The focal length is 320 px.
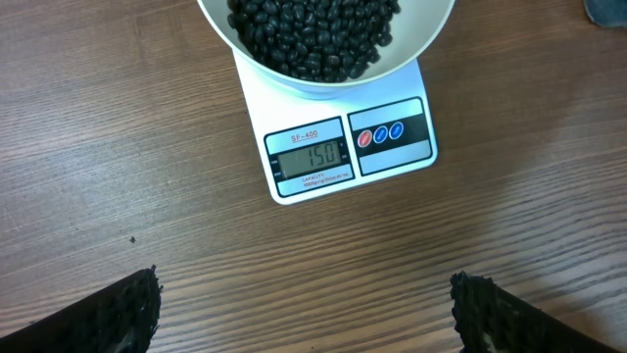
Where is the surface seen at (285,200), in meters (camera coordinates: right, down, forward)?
(-0.025, 0.020, 0.272)

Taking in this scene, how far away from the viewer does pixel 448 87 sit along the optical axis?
11.86 inches

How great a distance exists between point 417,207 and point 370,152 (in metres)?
0.072

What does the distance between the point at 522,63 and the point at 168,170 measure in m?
0.350

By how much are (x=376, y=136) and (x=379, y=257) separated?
11.1 cm

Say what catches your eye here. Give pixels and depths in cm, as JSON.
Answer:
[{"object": "grey display", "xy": [312, 155], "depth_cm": 27.1}]

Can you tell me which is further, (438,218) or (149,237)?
(438,218)

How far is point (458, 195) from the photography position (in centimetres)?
30.1

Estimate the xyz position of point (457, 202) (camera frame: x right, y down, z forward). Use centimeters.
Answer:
(13.5, 2.4, 30.1)

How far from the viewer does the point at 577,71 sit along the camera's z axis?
31.3 cm

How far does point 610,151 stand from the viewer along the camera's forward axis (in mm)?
315

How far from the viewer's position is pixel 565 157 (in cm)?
31.1

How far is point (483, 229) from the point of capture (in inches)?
11.91

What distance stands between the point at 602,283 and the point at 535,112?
183mm

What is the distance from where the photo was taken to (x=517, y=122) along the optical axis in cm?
30.7

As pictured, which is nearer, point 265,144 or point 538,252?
point 265,144

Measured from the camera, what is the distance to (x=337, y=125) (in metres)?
0.270
